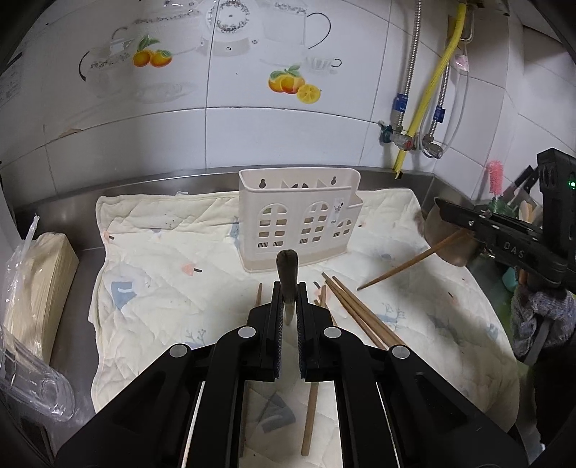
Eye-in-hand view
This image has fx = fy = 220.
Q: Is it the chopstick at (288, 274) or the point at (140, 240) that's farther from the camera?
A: the point at (140, 240)
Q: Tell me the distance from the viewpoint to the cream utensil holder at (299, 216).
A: approx. 29.5 cm
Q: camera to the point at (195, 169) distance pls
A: approx. 34.9 cm
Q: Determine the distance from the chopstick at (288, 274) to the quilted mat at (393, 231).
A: approx. 45.0 cm
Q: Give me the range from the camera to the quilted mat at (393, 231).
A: approx. 48.6 cm
